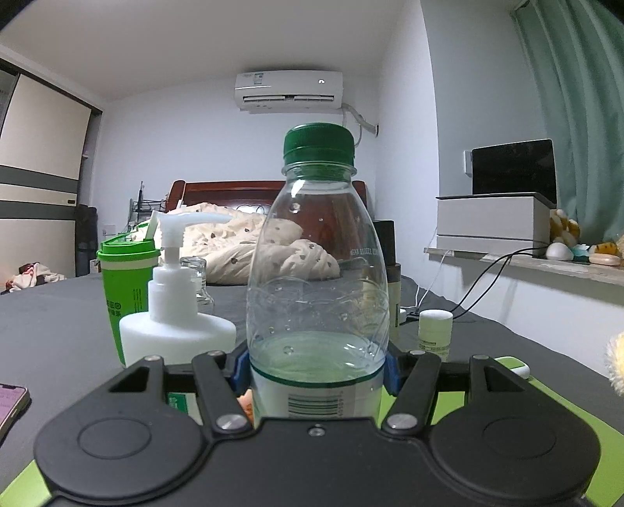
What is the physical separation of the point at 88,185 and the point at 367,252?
9.709 ft

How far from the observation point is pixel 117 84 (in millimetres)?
1673

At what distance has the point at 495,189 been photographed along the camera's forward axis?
0.756 meters

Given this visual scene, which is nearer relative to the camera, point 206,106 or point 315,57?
point 315,57

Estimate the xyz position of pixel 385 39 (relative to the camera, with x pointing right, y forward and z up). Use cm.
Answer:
(44.6, 145.9, 152.5)

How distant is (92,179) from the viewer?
199.7 cm

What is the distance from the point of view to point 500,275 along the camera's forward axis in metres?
0.581

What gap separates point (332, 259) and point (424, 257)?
106.1cm

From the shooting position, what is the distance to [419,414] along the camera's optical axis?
0.204ft

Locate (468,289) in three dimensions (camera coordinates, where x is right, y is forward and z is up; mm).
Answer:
(411, 722, -59)

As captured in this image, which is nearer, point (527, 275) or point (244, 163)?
point (527, 275)

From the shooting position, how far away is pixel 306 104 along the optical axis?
194.4cm

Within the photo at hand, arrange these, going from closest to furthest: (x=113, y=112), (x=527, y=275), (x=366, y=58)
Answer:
1. (x=527, y=275)
2. (x=366, y=58)
3. (x=113, y=112)

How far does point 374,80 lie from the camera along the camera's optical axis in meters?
1.945

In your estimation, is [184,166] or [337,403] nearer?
[337,403]

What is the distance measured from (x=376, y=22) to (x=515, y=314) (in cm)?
179.7

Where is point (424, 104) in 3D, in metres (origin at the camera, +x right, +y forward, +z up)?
(0.438, 1.016, 0.683)

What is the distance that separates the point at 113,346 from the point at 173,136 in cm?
219.7

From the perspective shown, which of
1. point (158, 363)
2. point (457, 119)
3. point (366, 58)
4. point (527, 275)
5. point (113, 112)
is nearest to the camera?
point (158, 363)

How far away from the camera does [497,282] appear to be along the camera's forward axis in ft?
1.946

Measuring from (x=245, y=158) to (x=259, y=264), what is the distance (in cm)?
216.1

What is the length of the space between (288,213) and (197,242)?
1115 mm

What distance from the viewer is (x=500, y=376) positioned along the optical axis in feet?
0.251
